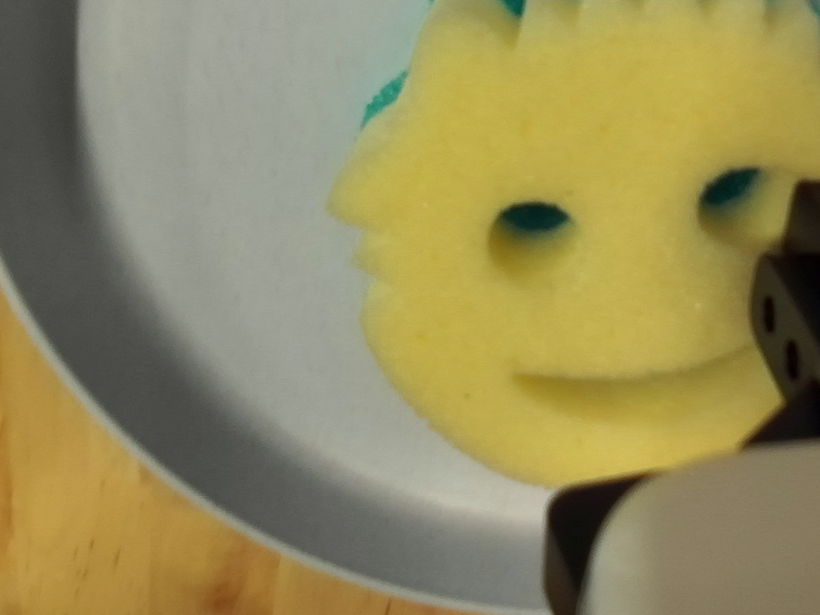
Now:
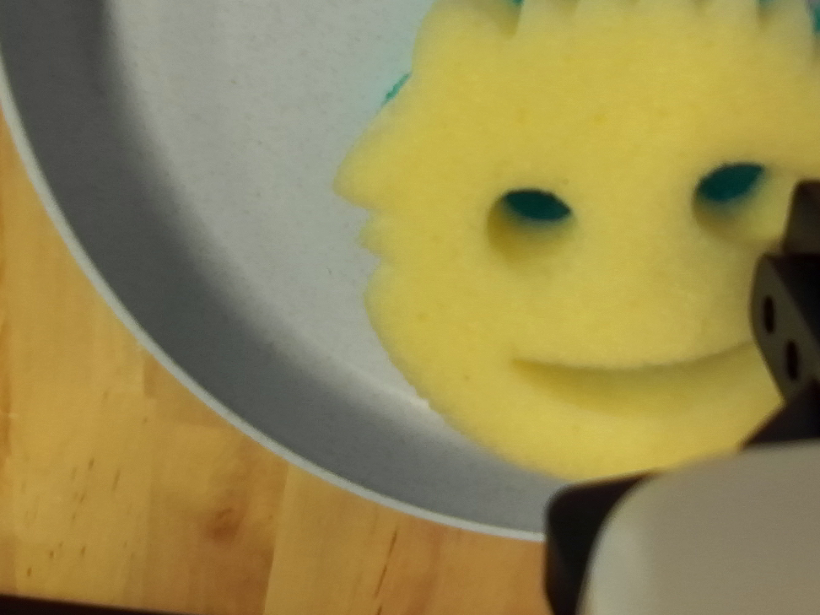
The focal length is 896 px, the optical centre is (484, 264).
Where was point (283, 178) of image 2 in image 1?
[263, 287]
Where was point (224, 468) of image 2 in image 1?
[220, 547]
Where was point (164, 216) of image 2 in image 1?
[150, 326]
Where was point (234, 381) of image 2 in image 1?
[222, 479]
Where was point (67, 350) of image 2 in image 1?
[63, 443]
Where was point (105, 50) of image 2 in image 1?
[87, 178]
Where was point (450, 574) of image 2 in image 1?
out of view
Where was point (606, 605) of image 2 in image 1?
on the gripper
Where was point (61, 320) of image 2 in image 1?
[56, 416]
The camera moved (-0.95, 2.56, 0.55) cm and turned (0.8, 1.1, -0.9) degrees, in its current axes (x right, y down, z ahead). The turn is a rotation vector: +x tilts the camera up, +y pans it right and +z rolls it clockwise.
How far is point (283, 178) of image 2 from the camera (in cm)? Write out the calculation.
Match in image 1: (263, 287)
Lens distortion: small
Without the rotation = (263, 287) rotated by (-0.8, -1.1, 0.9) degrees = (244, 296)
Disparity in y = 296 - 178 = 118 px
Pixels from centre = 296 - 264 = 32 px
Depth = (focal length · move down - pixels from centre · move ahead) / disparity = (896 · 2.56 - 32 · 0.55) / 118 = (2293.76 - 17.6) / 118 = 2276.16 / 118 = 19.3 cm
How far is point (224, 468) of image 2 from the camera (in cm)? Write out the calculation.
Match in image 1: (220, 547)
Lens distortion: small
Without the rotation = (220, 547) rotated by (-0.8, -1.1, 0.9) degrees = (195, 558)
Disparity in y = 558 - 468 = 90 px
Pixels from centre = 558 - 264 = 294 px
Depth = (focal length · move down - pixels from centre · move ahead) / disparity = (896 · 2.56 - 294 · 0.55) / 90 = (2293.76 - 161.7) / 90 = 2132.06 / 90 = 23.7 cm
